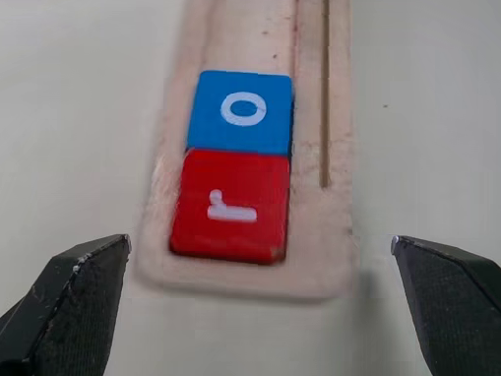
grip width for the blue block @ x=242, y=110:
1.2 in.
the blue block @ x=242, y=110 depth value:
4.8 in.
